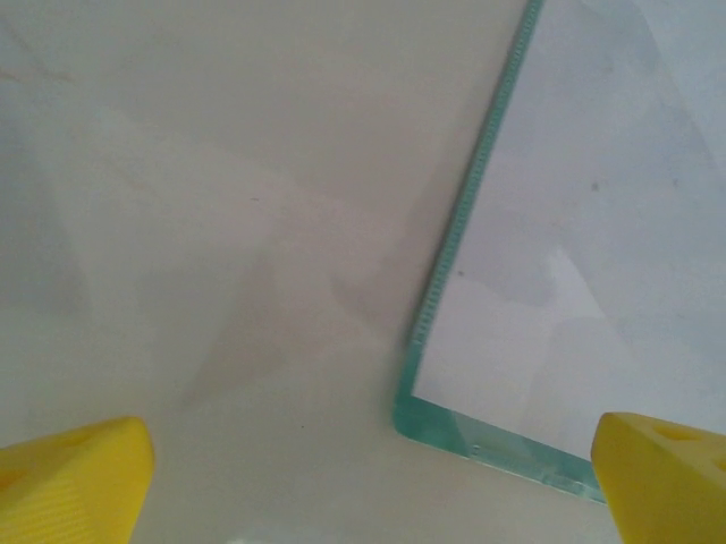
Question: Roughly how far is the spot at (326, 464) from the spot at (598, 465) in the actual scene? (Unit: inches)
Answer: 2.5in

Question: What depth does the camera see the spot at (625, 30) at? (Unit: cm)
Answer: 15.3cm

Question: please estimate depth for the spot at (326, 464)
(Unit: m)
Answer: 0.114m

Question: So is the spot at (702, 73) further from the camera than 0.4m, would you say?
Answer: no

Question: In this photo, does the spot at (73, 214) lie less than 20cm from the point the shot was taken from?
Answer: yes

